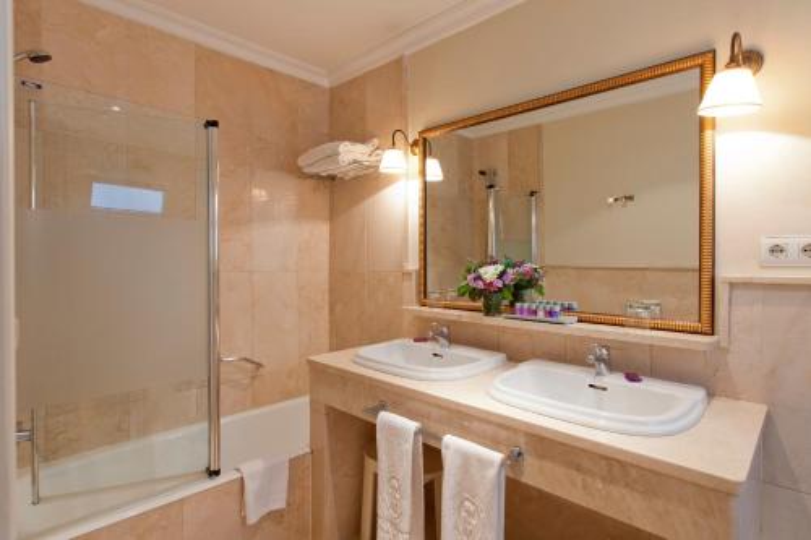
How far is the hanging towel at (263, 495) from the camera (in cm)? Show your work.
Endpoints: (255, 459), (255, 523)
Real span ~ 28.1 cm
Apparent span = 523 - 459 = 64 px
Focal length ~ 440 px
Depth = focal length * real span / apparent span = 440 * 28.1 / 64 = 193.2 cm
